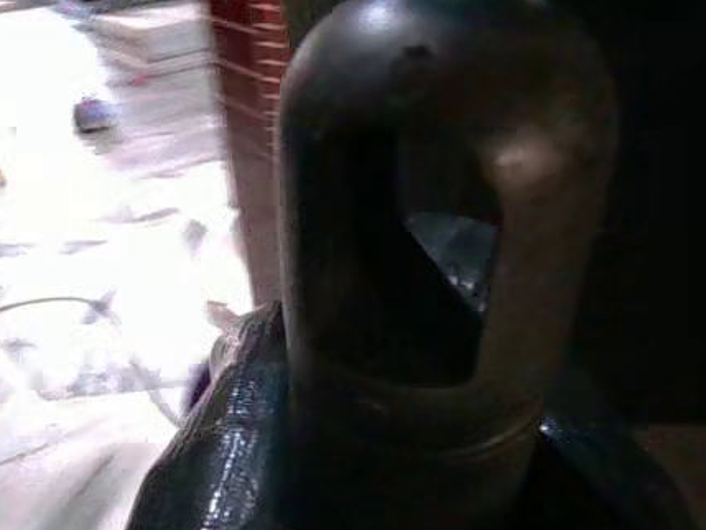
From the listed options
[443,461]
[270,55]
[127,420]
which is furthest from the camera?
[127,420]

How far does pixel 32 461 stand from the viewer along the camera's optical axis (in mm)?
1073

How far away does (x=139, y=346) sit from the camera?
1.313m

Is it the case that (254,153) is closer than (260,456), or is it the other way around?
(260,456)

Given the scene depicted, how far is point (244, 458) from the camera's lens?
6.0 centimetres

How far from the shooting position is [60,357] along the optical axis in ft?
4.253

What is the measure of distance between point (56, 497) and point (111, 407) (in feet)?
0.650

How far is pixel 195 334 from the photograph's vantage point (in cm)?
133.8

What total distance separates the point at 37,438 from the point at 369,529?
4.004ft

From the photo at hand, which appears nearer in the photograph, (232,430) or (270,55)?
(232,430)

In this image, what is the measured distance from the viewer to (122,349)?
4.301 feet

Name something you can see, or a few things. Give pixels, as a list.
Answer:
- broom handle (440, 293)

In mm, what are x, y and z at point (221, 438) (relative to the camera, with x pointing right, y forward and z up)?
(-12, 62, -16)

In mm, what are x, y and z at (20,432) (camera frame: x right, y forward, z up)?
(-581, 1132, -292)

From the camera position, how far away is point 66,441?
3.635 feet

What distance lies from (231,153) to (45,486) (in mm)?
605

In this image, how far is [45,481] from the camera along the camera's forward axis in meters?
1.038
